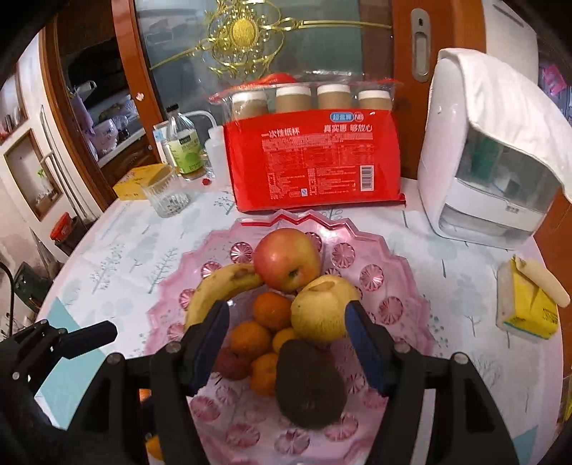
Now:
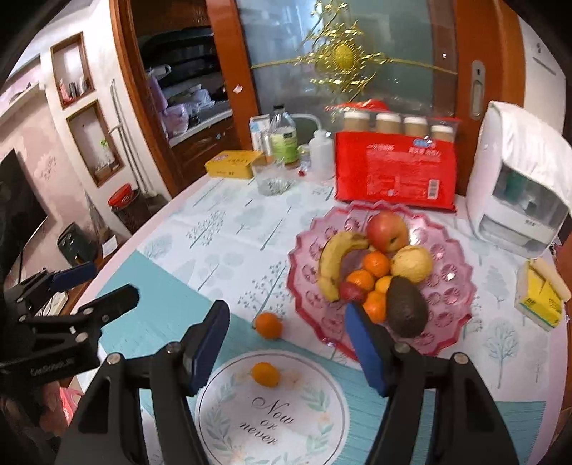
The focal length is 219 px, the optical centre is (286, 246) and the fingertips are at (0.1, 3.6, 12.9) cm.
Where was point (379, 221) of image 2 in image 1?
[269, 249]
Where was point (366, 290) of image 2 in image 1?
[255, 355]
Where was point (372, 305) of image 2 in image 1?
[261, 378]
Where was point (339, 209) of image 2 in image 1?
[220, 234]
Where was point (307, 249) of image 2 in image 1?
[177, 299]
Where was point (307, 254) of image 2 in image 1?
[177, 306]
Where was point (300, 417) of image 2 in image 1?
out of view
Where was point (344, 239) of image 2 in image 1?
[219, 281]
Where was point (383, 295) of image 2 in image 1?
[275, 365]
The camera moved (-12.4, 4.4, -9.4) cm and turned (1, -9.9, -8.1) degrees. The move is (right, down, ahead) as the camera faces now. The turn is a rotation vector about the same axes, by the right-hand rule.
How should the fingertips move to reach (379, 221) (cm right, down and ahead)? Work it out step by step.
Match in image 1: (269, 249)
Lens distortion: too large to triangulate
Estimated depth ≈ 31.6 cm
Right of the camera ≈ 14.3 cm
Down from the camera ≈ -3.7 cm
Offset = (right, down, depth) - fingertips = (14.3, -3.7, 31.6) - (0.1, 3.6, 12.9) = (14.2, -7.3, 18.7) cm
Is that point where the fingertips would close? no
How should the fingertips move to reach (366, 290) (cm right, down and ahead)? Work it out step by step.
Match in image 1: (255, 355)
Lens distortion: too large to triangulate
Estimated depth ≈ 29.1 cm
Right of the camera ≈ 11.3 cm
Down from the camera ≈ 6.3 cm
Offset = (right, down, depth) - fingertips = (11.3, 6.3, 29.1) - (0.1, 3.6, 12.9) = (11.2, 2.7, 16.2) cm
Is that point where the fingertips would close? no
